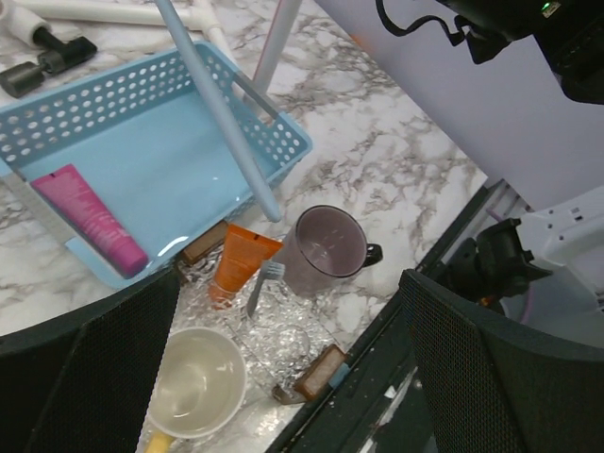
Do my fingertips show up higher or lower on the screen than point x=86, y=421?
higher
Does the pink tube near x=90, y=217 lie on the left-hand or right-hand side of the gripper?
left
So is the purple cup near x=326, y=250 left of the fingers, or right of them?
right
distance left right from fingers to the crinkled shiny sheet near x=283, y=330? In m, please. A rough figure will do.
left by 0.02 metres
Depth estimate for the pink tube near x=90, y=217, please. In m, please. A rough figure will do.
about 0.38 metres
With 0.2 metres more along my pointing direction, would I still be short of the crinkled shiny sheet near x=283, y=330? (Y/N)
N
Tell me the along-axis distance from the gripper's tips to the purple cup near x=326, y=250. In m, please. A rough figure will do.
about 0.22 metres
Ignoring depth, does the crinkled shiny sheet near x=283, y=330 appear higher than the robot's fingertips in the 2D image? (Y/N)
N
